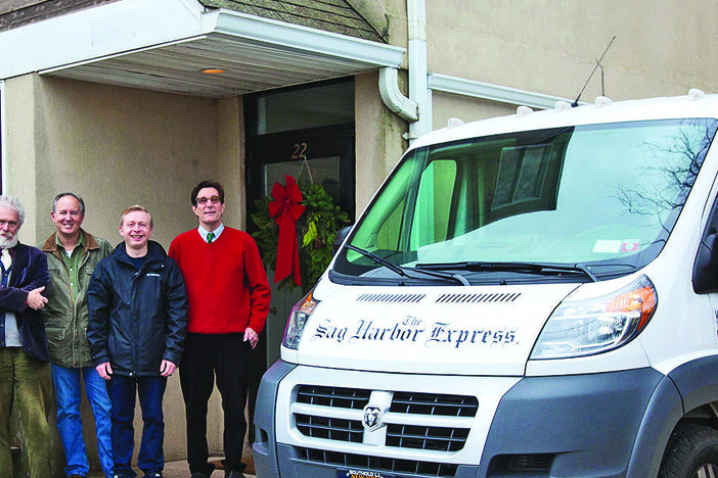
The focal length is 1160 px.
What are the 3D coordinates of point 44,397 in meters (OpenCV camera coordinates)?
(-2.04, 1.03, 7.31)

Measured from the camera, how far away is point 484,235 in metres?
5.45

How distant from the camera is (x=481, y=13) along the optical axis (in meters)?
9.63

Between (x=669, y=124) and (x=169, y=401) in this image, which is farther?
(x=169, y=401)

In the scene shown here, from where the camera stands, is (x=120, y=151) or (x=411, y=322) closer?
(x=411, y=322)

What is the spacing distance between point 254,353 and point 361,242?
7.60ft

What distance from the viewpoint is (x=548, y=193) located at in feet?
17.9

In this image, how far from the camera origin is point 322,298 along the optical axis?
5525mm

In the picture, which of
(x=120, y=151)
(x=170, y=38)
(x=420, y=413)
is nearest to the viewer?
(x=420, y=413)

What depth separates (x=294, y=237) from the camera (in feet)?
28.6

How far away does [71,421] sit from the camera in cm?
745

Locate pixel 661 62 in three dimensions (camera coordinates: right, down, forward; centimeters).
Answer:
(292, -171, 1179)

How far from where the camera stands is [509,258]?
5196mm

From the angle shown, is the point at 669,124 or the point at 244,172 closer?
the point at 669,124

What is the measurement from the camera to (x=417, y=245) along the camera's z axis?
5618 mm

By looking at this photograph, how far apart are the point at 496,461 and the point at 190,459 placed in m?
3.48

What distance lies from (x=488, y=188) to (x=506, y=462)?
5.11ft

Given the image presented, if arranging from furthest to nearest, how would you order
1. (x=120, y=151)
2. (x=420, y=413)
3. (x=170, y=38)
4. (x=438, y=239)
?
(x=120, y=151), (x=170, y=38), (x=438, y=239), (x=420, y=413)

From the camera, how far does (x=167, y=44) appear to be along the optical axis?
7.58m

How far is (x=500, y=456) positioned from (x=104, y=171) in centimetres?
520

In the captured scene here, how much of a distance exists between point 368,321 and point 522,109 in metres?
1.71

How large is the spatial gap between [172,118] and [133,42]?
173 centimetres

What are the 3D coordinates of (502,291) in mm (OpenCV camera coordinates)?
(592, 222, 4915)
